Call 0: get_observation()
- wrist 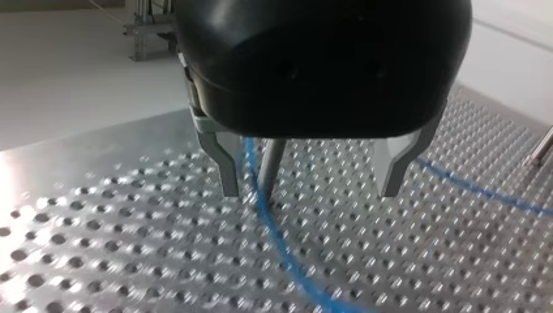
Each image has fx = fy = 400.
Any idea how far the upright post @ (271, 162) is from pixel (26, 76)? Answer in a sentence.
The distance of the upright post @ (271, 162) from pixel (26, 76) is about 175.9 cm.
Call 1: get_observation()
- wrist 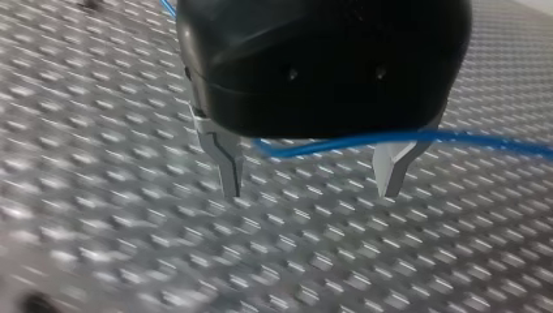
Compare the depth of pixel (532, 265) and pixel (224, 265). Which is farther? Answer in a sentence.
Between pixel (532, 265) and pixel (224, 265), the object deeper in the scene is pixel (532, 265).
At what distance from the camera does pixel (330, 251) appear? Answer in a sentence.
Pixel (330, 251) has a depth from the camera of 19.5 cm.
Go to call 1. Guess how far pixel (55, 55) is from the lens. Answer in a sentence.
Looking through the camera, pixel (55, 55) is about 24.9 cm away.
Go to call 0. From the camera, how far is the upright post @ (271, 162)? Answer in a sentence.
The upright post @ (271, 162) has a depth from the camera of 25.5 cm.
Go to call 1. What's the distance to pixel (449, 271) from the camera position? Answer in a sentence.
Looking through the camera, pixel (449, 271) is about 20.5 cm away.
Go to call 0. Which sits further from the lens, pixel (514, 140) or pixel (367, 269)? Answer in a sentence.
Comparing pixel (367, 269) with pixel (514, 140), the object at greater depth is pixel (514, 140).
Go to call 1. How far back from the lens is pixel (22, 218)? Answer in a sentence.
The range from the camera to pixel (22, 218) is 16.8 cm.
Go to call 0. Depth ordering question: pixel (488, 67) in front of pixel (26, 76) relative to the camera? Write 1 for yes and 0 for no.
1
